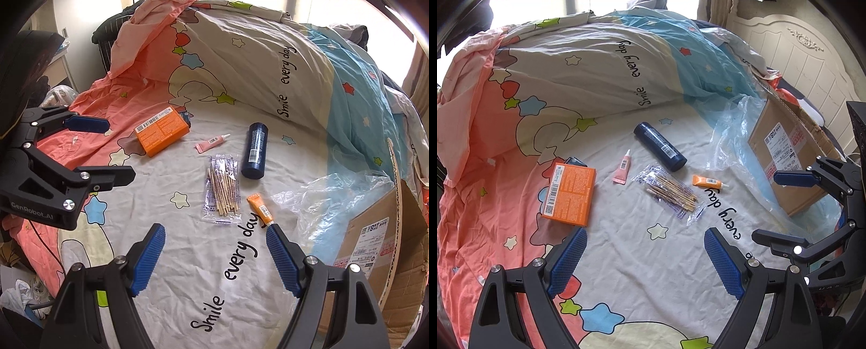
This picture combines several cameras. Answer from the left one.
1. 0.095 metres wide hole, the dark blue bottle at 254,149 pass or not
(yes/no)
Yes.
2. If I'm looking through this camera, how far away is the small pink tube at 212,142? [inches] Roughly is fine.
13 inches or so.
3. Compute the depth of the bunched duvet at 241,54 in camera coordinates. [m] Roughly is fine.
Approximately 0.31 metres.
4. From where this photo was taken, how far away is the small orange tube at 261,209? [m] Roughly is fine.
It's about 0.26 metres away.
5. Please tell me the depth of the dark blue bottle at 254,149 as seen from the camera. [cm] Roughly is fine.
I'd estimate 30 centimetres.
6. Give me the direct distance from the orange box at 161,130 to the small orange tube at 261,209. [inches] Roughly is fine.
Roughly 10 inches.
